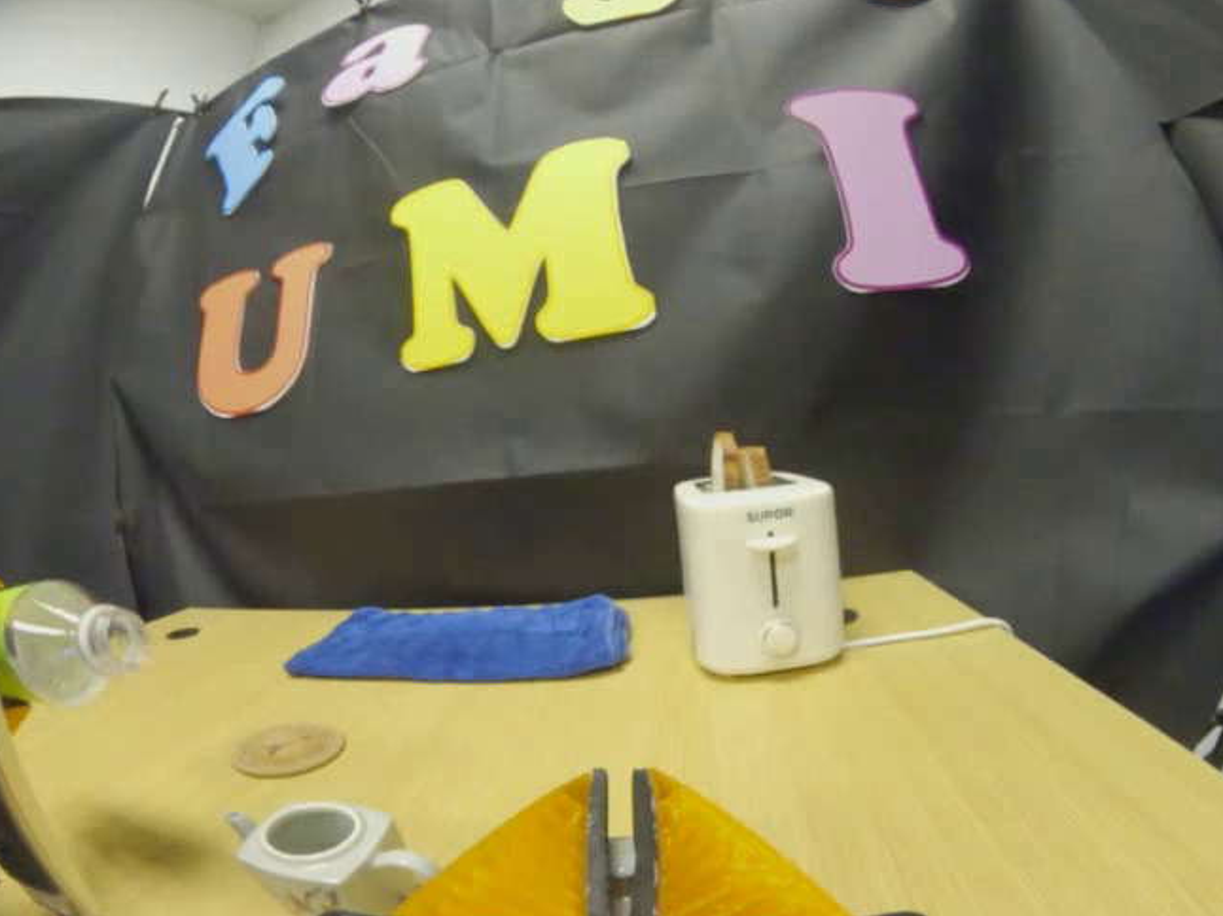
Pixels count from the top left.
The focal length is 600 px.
To fit around the white toaster, the fingers should spread 5 inches.
The distance separating the coaster @ (290, 748) and the wooden table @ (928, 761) is roughly 17 inches.
The distance between the lens and the wooden table is 11 inches.
The estimated distance from the folded blue cloth @ (464, 638) to the white toaster @ (760, 574) is 12 inches.
By my estimate, the folded blue cloth is 23 inches from the camera.
The camera is separated from the white toaster by 18 inches.
